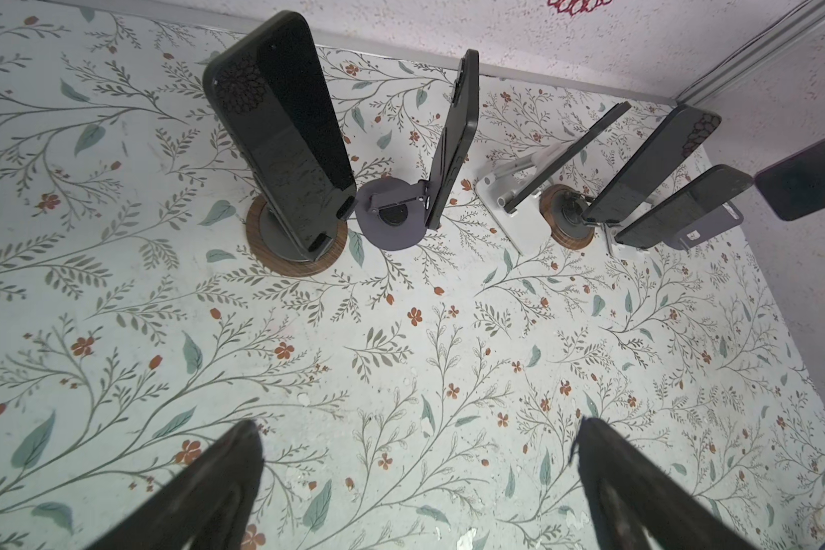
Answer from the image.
(1) Please say whether the white stand @ (525, 227) appears left or right of the black phone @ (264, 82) in the photo.
Solution: right
(2) with the white stand @ (525, 227) as reference, is the black phone up or down in the image
Solution: up
(3) Suppose the black phone doesn't move. Would the white stand @ (525, 227) have to travel farther from the camera or closer to the camera to reach it?
Solution: closer
